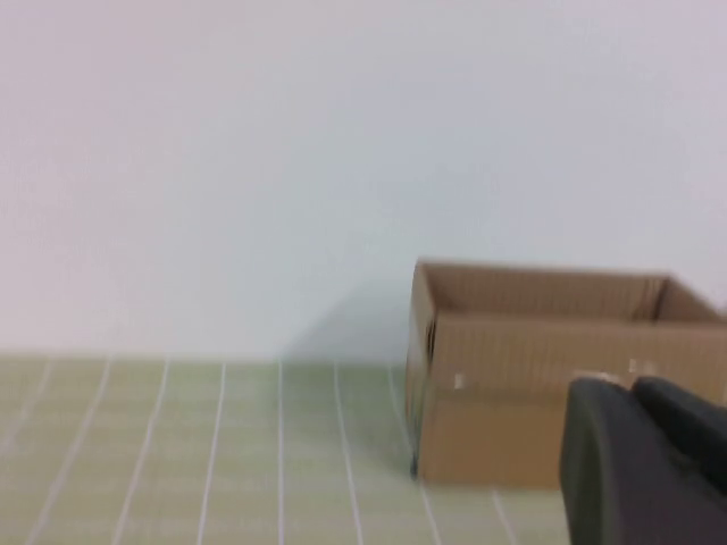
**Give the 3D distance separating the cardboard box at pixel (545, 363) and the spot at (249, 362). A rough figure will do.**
28 cm

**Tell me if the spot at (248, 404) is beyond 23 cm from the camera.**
Yes

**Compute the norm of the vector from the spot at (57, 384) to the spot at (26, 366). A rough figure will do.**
4 cm

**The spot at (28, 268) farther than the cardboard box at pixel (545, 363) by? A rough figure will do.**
15 cm

